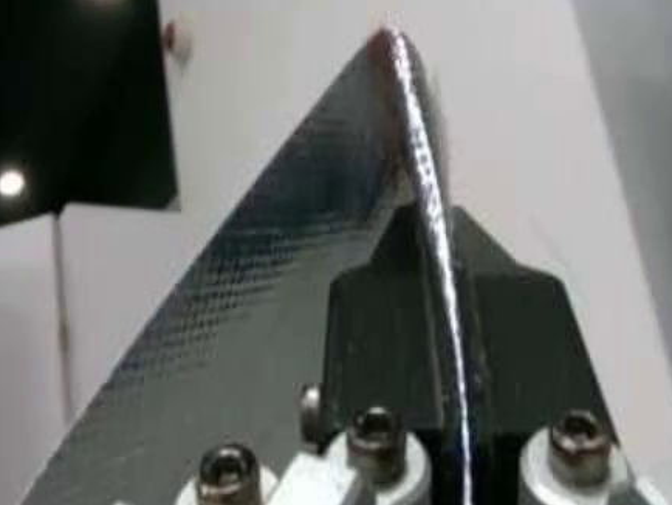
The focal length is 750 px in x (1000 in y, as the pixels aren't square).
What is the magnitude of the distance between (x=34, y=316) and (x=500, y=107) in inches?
35.08

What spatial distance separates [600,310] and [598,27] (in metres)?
0.325

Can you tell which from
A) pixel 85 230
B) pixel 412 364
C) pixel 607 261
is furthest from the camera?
pixel 85 230

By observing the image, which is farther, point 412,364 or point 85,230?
point 85,230

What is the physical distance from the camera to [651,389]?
96.9cm

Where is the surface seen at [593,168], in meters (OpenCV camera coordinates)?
(0.364, -0.088, 1.049)

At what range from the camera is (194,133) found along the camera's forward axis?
2.012 metres

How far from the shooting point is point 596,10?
1.128m

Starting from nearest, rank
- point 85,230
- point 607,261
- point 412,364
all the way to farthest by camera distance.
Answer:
1. point 412,364
2. point 607,261
3. point 85,230

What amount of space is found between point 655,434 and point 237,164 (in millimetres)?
1117

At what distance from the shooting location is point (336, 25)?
5.024 feet

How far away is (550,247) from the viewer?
1104mm

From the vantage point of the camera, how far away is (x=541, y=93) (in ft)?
3.682

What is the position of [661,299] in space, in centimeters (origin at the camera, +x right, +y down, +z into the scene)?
(43.1, 4.8, 98.1)

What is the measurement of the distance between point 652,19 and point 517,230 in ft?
1.217

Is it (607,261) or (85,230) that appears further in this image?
(85,230)

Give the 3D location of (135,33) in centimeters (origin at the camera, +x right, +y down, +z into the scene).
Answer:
(-117.4, -95.9, 445.6)

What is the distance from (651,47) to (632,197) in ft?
0.909

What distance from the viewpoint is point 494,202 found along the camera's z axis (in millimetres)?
1190

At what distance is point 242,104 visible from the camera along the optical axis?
1.820m

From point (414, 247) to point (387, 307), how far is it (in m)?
0.015

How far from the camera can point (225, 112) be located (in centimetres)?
188.1
